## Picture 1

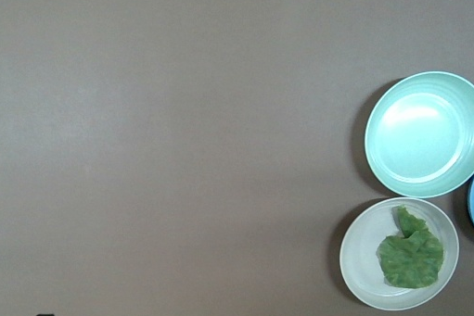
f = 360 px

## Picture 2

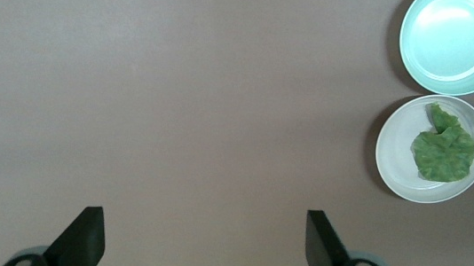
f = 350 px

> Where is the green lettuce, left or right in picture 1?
Right
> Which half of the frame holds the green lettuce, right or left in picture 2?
Right
